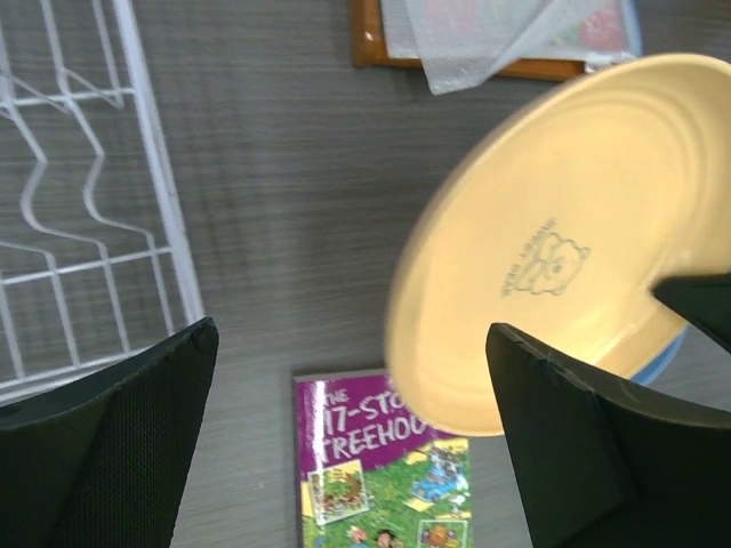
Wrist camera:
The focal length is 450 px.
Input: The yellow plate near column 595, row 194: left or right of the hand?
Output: right
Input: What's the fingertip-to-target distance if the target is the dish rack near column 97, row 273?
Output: The dish rack is 24.0 cm away.
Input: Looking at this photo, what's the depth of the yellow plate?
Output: It's about 20.7 cm away.
